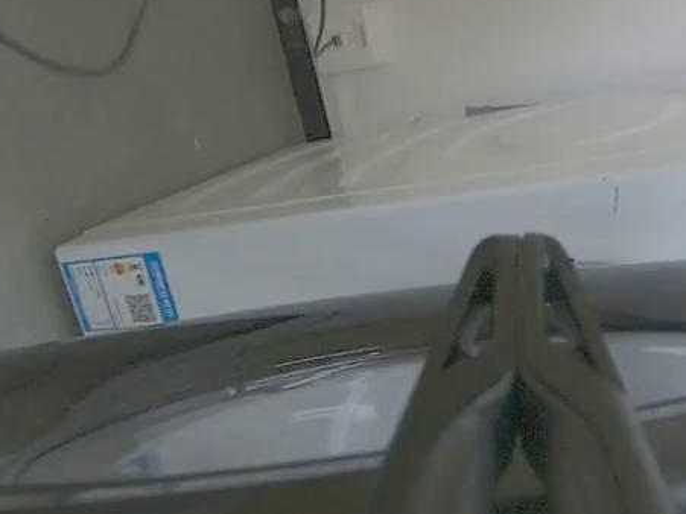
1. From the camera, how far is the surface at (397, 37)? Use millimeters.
1087 millimeters.
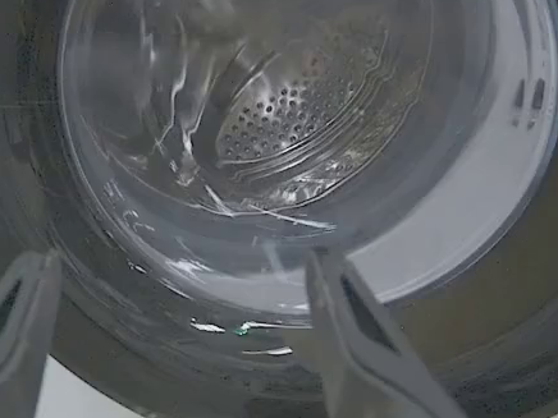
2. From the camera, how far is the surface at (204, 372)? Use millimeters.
478 millimeters.
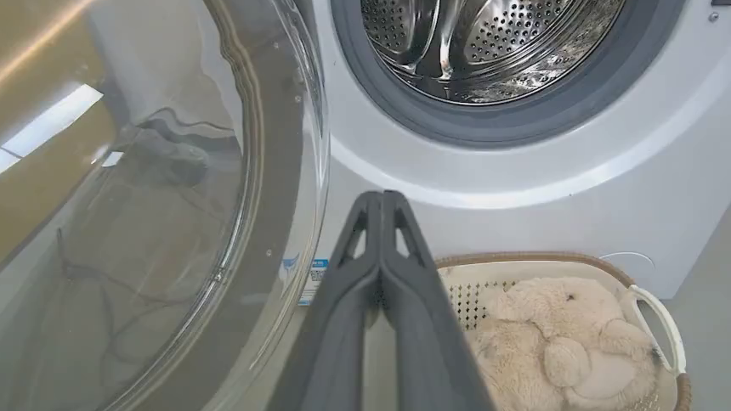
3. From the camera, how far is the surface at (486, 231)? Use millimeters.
550 millimeters.
